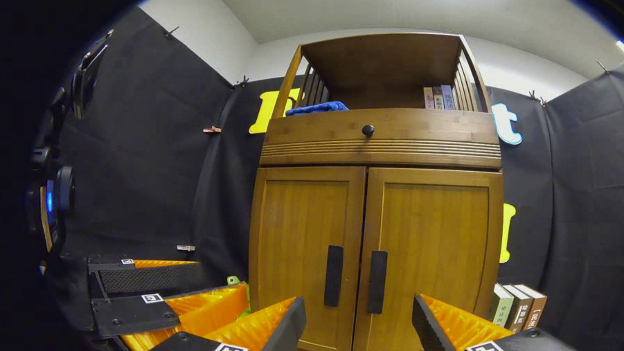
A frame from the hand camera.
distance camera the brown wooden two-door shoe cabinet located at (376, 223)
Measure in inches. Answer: Approx. 15.4 inches
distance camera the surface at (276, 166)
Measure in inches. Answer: Approx. 20.9 inches
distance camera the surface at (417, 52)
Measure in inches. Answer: Approx. 25.4 inches
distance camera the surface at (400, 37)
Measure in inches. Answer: Approx. 23.5 inches
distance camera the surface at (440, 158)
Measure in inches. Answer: Approx. 14.9 inches
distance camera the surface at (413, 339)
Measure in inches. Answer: Approx. 11.4 inches
